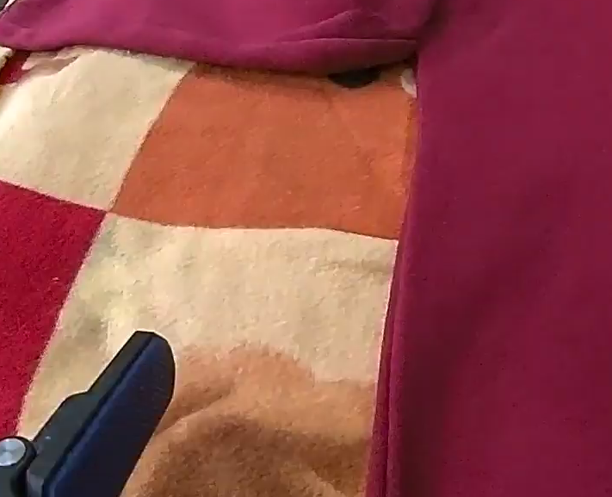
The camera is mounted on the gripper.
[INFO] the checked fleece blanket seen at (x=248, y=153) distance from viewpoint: 9.5 in
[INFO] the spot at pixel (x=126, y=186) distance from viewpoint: 9.2 in
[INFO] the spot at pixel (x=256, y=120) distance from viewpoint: 10.0 in
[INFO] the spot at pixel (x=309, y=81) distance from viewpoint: 10.6 in
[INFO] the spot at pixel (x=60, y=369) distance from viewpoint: 7.1 in
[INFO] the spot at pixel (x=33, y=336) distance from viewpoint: 7.4 in
